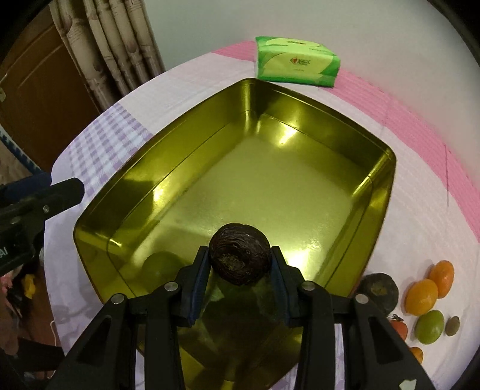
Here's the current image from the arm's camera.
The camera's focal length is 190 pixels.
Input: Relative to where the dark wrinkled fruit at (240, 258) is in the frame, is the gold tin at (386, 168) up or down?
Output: up
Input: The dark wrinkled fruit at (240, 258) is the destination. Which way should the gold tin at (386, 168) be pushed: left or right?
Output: left
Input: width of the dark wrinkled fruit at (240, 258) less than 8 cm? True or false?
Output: true
